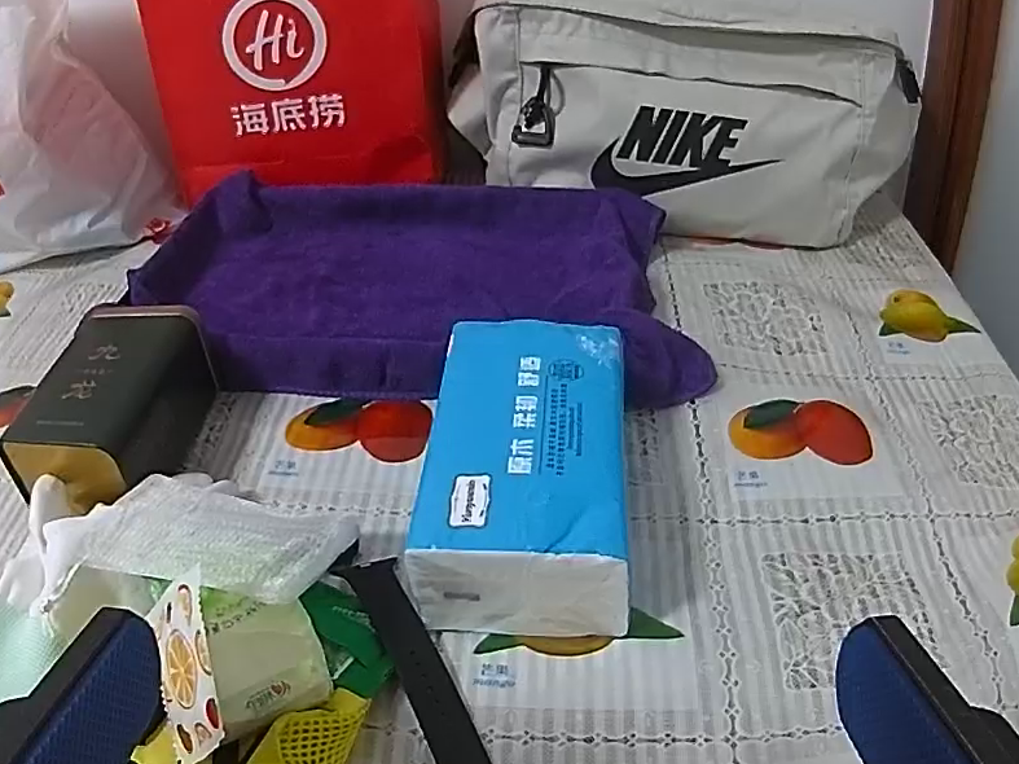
(1) What's the actual width across the tissue pack at pixel (515, 545)?
Solution: around 84 mm
(2) Depth estimate for the tissue pack at pixel (515, 545), please.
Solution: around 300 mm
(3) I want to know how far the tissue pack at pixel (515, 545) is from the grey Nike pouch at pixel (752, 118).
Solution: around 399 mm
